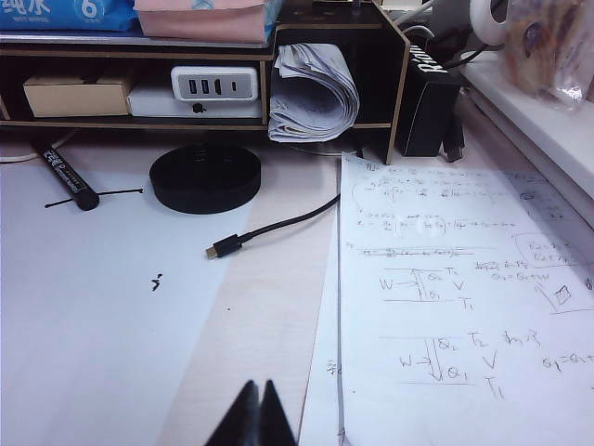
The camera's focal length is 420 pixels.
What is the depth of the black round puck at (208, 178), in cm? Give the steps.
Physical size: about 9.6 cm
Edge pixels: (150, 178), (260, 178)
Size in pixels = 260 - 150 = 110 px
Depth = focal length * physical size / size in pixels = 420 * 9.6 / 110 = 36.7 cm
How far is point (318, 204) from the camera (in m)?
0.38
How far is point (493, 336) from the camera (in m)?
0.26
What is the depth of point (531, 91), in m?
0.45
